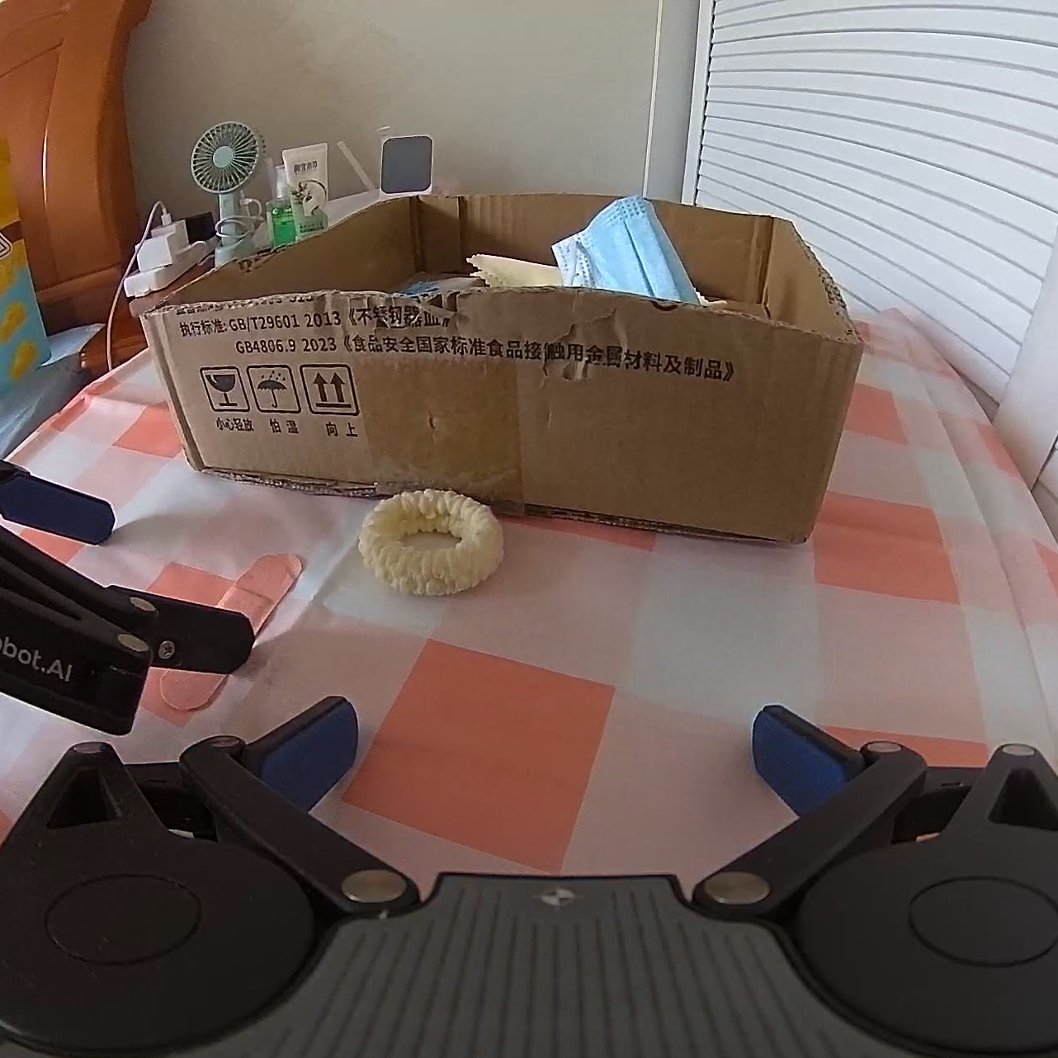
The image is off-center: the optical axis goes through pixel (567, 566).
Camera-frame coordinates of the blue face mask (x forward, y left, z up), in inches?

(8.8, -1.1, 5.0)

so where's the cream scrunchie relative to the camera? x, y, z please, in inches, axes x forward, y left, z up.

(7.3, 1.4, -0.1)

